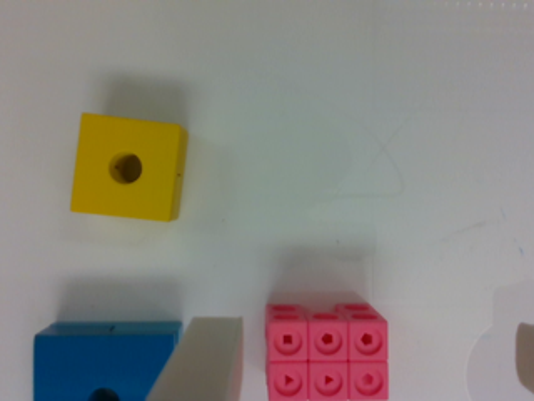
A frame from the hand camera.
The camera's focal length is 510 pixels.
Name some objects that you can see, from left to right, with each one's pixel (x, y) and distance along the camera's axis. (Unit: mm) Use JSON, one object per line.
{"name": "blue block", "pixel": [72, 361], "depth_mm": 250}
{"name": "yellow cube block", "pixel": [125, 167], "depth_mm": 266}
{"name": "pink linking cube block", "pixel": [287, 381], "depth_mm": 242}
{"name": "pink linking cube block", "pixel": [287, 341], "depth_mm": 244}
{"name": "pink linking cube block", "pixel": [326, 380], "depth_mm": 242}
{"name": "pink linking cube block", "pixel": [327, 331], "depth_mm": 242}
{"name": "pink linking cube block", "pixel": [366, 380], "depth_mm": 243}
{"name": "pink linking cube block", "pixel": [367, 329], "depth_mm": 243}

